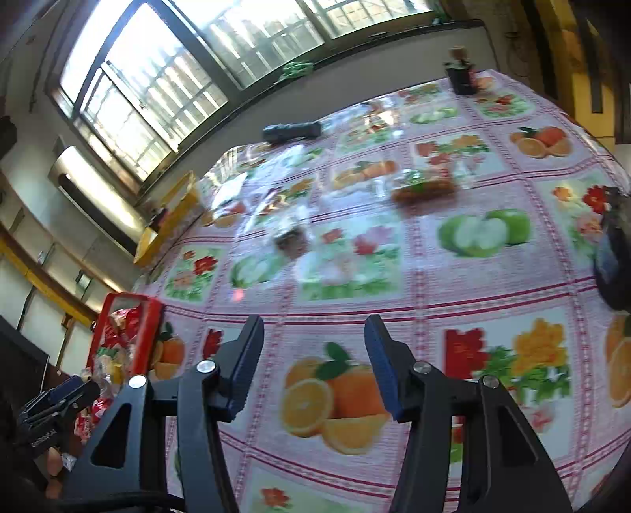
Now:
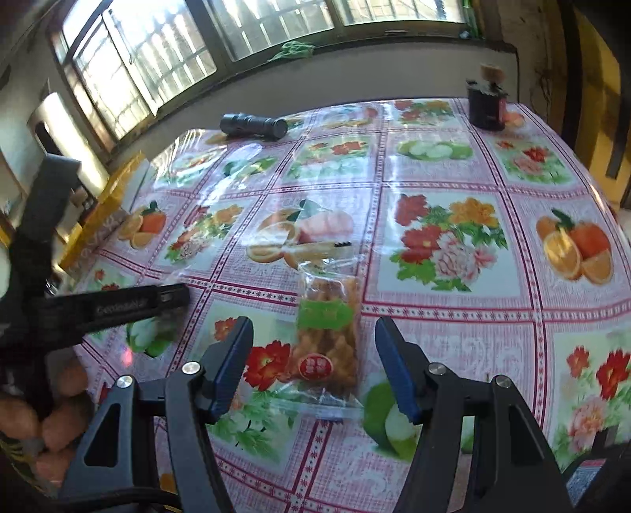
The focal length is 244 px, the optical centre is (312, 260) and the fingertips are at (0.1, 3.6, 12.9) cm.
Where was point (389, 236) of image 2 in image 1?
[420, 162]
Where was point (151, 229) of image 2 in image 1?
[234, 211]
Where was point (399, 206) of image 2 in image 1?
[420, 149]
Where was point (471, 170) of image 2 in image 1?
[461, 120]
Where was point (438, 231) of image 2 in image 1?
[447, 154]
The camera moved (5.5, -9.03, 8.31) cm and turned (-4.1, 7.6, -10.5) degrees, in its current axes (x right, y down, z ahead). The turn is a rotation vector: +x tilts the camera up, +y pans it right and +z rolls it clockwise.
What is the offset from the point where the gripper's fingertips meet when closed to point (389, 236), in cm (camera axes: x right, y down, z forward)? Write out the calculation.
Same point in image 1: (420, 162)
Lens distortion: too large to triangulate
Depth ~ 17.0 cm
Right of the camera ~ 5.6 cm
Down from the camera ~ -1.7 cm
From the fingertips = (right, down, depth) - fingertips = (5.6, -1.7, 17.0) - (0.1, 3.6, 12.9) = (5.5, -5.3, 4.1) cm
Between the fingers? no
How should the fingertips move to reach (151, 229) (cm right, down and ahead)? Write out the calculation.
Same point in image 1: (234, 211)
Lens distortion: too large to triangulate
Depth ~ 27.0 cm
Right of the camera ~ -21.4 cm
Down from the camera ~ -4.1 cm
From the fingertips = (right, down, depth) - fingertips = (-21.4, -4.1, 27.0) - (0.1, 3.6, 12.9) = (-21.5, -7.7, 14.1) cm
Between the fingers? no
